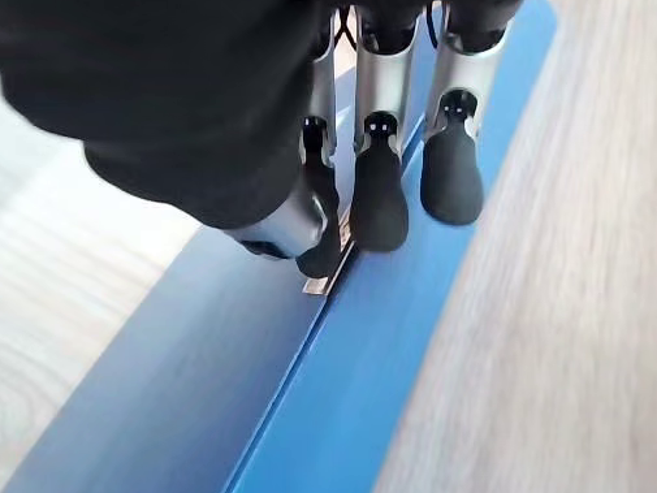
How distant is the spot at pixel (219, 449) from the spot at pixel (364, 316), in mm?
67 millimeters
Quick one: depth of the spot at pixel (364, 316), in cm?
15 centimeters
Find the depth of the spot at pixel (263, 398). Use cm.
13 centimeters
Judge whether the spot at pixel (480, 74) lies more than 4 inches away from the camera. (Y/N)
Y
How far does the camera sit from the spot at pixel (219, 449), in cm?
13 centimeters
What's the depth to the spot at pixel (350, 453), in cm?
15 centimeters
